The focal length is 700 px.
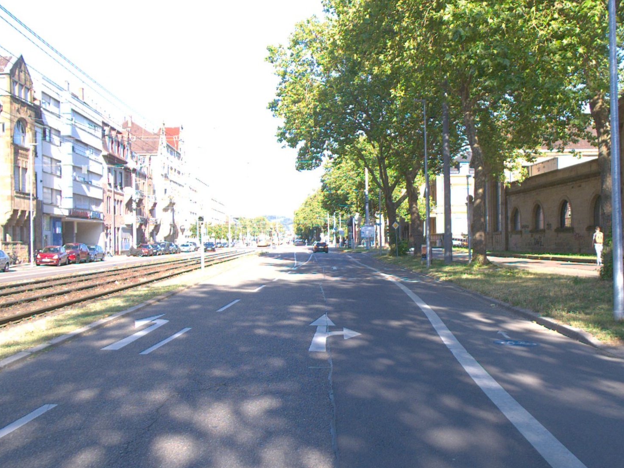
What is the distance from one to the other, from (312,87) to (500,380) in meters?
38.5

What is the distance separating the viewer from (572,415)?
258 inches

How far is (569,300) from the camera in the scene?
15.7 meters

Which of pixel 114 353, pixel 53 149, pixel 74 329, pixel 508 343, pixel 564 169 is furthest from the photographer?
pixel 53 149

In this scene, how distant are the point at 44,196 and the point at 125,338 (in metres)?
58.2

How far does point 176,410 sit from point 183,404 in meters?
0.21

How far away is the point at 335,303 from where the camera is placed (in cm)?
1845

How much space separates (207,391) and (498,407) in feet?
9.92

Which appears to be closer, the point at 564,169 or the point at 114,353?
the point at 114,353

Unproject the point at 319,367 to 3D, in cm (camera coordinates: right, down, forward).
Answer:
(10, 164, 901)

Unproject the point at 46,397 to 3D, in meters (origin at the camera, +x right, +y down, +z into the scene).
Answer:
(-2.68, 1.58, 7.16)

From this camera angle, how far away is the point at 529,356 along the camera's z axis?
10.1 meters

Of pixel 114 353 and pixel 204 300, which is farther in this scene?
pixel 204 300

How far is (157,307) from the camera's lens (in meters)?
17.4

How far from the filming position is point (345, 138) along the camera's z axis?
4788cm

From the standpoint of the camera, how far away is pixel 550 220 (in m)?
48.0

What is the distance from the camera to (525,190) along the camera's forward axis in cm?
5305

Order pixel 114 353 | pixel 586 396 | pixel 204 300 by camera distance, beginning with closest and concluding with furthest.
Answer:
pixel 586 396 < pixel 114 353 < pixel 204 300

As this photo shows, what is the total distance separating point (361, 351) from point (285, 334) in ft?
7.44

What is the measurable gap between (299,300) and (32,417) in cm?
1311

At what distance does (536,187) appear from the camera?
167ft

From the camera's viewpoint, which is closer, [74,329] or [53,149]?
[74,329]

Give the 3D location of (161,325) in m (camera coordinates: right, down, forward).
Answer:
(-2.93, 1.69, 13.65)
